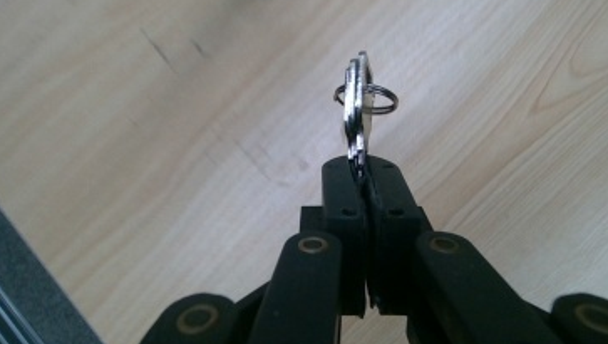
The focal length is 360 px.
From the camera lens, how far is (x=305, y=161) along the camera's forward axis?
0.708ft

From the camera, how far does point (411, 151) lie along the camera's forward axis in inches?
8.09

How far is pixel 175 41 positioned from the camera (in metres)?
0.24

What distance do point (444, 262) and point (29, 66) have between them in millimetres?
297

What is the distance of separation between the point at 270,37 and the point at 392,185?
0.547 feet

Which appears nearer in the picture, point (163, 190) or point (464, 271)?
point (464, 271)

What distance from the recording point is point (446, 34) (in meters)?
0.21

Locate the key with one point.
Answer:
[354, 106]

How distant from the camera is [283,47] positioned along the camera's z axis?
22.3 centimetres

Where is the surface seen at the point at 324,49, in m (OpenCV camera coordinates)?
(0.012, -0.074, 0.219)

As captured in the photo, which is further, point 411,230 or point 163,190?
point 163,190

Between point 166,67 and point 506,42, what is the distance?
20.7cm

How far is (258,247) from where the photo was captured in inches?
8.55

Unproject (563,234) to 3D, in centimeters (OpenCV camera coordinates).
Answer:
(13.9, 3.3, 18.8)

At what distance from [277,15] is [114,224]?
0.17m

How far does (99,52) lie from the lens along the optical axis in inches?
9.65

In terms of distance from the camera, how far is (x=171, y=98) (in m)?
0.23
